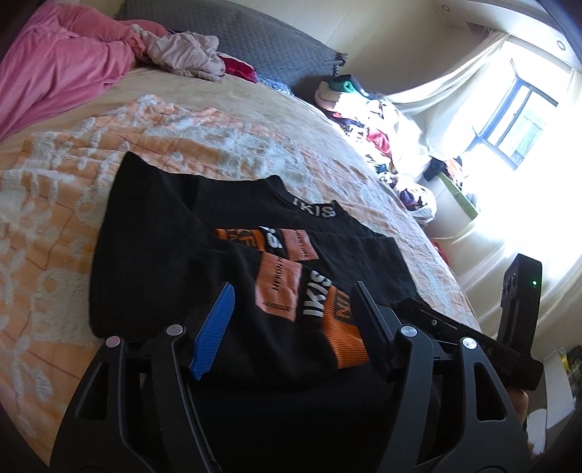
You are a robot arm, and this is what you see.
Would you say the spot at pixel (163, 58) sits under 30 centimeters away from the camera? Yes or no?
No
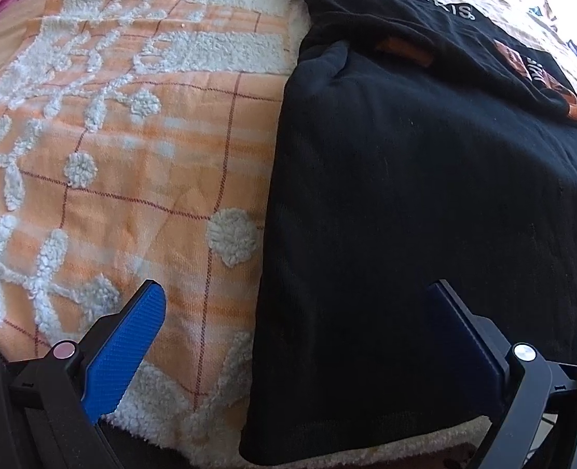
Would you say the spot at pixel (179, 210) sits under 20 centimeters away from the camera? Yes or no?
Yes
